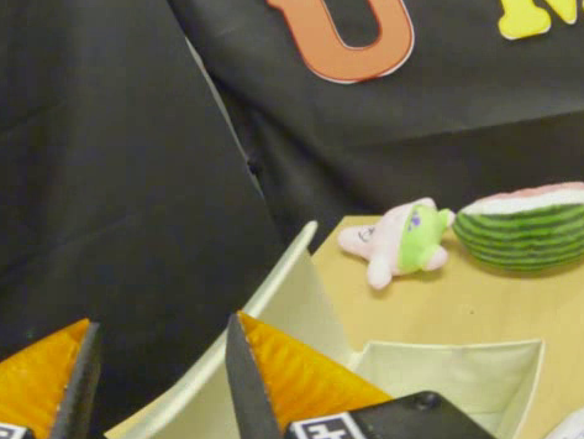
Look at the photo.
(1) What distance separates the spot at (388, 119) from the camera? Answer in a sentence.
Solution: The camera is separated from the spot at (388, 119) by 82.6cm.
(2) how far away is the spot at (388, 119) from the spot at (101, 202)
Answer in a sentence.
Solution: From the spot at (101, 202) to the spot at (388, 119) it is 69.3cm.
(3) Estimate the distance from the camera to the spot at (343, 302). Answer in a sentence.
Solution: The spot at (343, 302) sits 72.3cm from the camera.
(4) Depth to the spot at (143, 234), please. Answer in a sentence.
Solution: The spot at (143, 234) is at a depth of 94.2cm.
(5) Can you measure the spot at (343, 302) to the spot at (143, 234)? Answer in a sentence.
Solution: The straight-line distance between the spot at (343, 302) and the spot at (143, 234) is 53.2cm.
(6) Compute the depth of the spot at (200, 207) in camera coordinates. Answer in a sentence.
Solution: The range from the camera to the spot at (200, 207) is 100.9cm.
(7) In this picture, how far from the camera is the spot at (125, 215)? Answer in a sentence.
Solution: In this image, the depth of the spot at (125, 215) is roughly 90.5cm.
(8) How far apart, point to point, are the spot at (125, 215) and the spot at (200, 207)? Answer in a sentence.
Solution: The 3D distance between the spot at (125, 215) and the spot at (200, 207) comes to 19.7cm.
